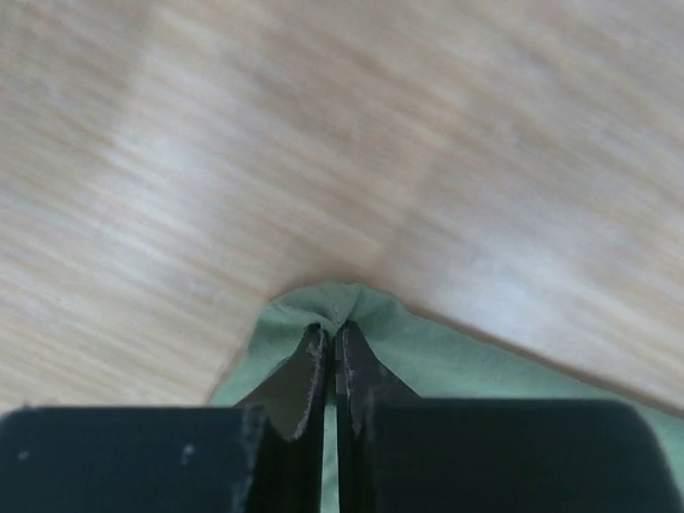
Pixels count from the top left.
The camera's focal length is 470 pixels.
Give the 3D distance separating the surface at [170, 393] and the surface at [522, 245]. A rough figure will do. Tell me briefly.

About 128 millimetres.

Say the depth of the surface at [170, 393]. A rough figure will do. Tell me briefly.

Estimated at 166 millimetres.

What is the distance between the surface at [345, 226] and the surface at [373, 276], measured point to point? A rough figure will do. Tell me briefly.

Around 18 millimetres, point to point.

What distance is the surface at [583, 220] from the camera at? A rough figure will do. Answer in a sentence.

It's about 135 millimetres away.

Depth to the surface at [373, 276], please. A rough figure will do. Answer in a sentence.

The depth is 146 millimetres.

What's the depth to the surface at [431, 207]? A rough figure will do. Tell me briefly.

137 millimetres from the camera.

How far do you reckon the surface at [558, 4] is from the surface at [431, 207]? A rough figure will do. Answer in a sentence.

They're about 59 millimetres apart.

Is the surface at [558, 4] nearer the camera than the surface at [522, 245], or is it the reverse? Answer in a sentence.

It's the surface at [558, 4].

